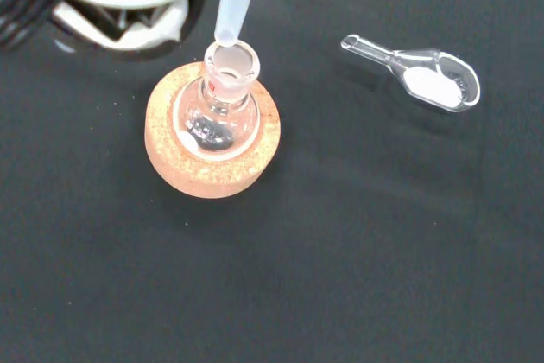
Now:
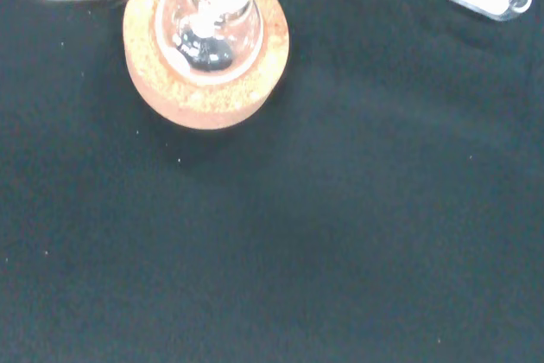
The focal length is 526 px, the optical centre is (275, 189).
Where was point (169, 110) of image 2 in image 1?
[181, 181]
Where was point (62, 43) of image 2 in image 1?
[91, 128]
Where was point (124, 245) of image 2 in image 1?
[137, 296]
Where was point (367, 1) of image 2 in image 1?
[343, 96]
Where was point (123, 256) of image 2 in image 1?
[135, 306]
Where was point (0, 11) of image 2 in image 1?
[42, 102]
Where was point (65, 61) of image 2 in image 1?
[94, 142]
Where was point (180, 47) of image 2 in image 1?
[190, 131]
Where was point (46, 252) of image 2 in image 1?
[69, 302]
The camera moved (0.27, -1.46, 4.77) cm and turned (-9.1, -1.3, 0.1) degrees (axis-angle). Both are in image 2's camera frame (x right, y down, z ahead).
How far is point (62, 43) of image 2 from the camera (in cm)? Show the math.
Same point in image 1: (91, 128)
Lens distortion: small
With the camera's turn undone = (91, 128) rotated by (9.1, 1.3, -0.1) degrees = (99, 42)
Disparity in x = 99 - 62 = 37 px
Pixels from centre = 99 - 275 = -176 px
Depth = (focal length * move right - pixels from centre * move ahead) / disparity = (526 * 0.27 - (-176) * 4.77) / 37 = (142.02 - (-839.52)) / 37 = 981.54 / 37 = 26.5 cm
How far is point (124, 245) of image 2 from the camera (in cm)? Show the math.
Same point in image 1: (137, 296)
Lens distortion: small
With the camera's turn undone = (137, 296) rotated by (9.1, 1.3, -0.1) degrees = (152, 211)
Disparity in y = 211 - 245 = -34 px
Pixels from centre = 211 - 189 = 22 px
Depth = (focal length * move down - pixels from centre * move ahead) / disparity = (526 * (-1.46) - 22 * 4.77) / (-34) = (-767.96 - 104.94) / (-34) = -872.9 / (-34) = 25.7 cm
